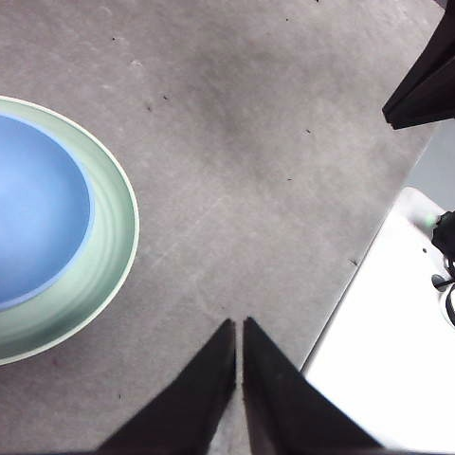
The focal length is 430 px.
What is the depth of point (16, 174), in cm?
31.8
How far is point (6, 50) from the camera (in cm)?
37.7
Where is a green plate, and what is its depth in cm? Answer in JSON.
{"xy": [15, 334], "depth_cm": 26.5}
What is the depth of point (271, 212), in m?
0.416
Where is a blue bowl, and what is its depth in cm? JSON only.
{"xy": [12, 210], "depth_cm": 31.5}
